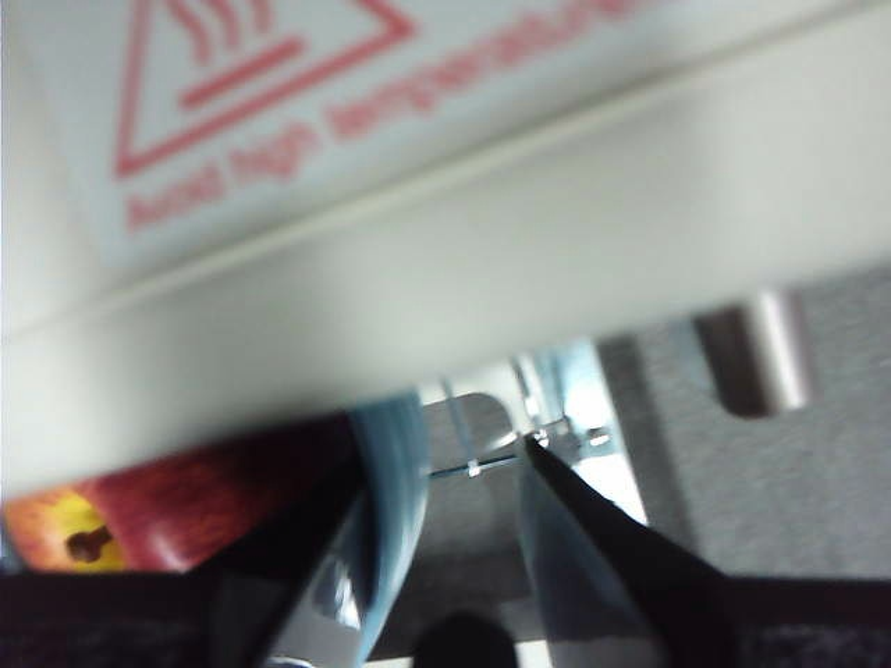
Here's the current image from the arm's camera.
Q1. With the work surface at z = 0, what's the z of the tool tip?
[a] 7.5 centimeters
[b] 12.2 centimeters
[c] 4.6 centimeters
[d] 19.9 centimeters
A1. [b] 12.2 centimeters

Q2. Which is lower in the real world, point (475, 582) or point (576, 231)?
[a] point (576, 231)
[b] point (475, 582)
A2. [b] point (475, 582)

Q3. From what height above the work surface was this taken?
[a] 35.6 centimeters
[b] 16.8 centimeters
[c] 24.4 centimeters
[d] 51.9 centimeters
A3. [c] 24.4 centimeters

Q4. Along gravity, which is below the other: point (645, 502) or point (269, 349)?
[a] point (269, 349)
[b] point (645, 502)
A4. [b] point (645, 502)

